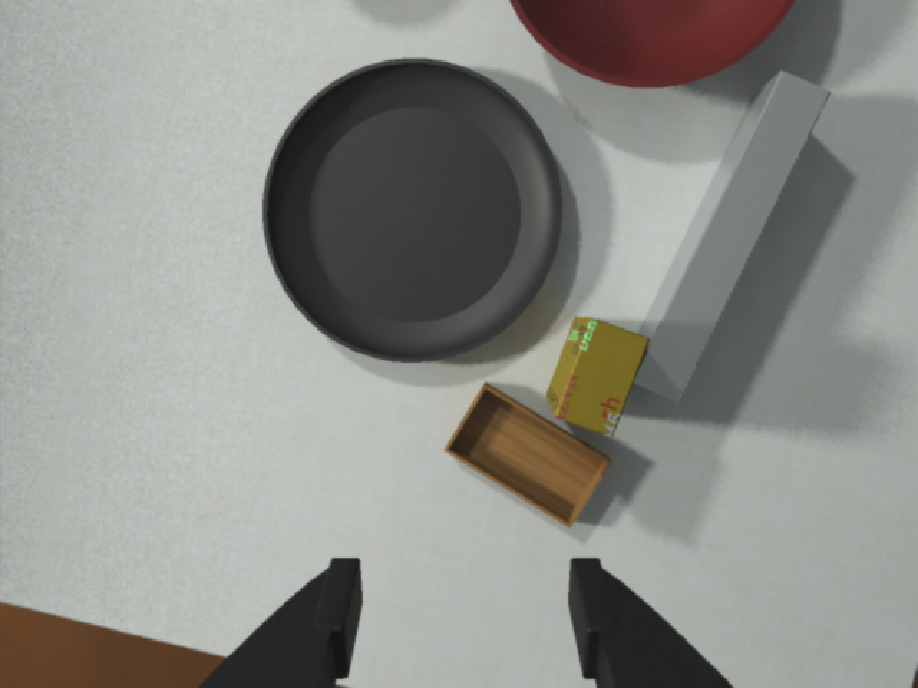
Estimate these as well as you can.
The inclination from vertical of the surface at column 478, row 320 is 64 deg.
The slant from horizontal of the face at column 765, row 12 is 57 deg.
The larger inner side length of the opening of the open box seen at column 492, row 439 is 6 cm.
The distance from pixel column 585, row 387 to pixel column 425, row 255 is 11 cm.
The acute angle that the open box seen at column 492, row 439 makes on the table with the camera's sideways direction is 31 deg.
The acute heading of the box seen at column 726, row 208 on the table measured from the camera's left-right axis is 65 deg.
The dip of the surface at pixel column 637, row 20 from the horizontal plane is 0 deg.
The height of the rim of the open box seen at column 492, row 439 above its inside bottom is 1 cm.
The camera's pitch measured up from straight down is 5 deg.
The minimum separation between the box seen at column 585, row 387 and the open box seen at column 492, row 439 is 1 cm.
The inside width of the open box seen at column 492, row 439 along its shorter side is 3 cm.
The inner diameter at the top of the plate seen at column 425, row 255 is 13 cm.
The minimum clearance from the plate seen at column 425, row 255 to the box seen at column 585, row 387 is 2 cm.
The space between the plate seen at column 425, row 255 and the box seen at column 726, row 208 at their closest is 5 cm.
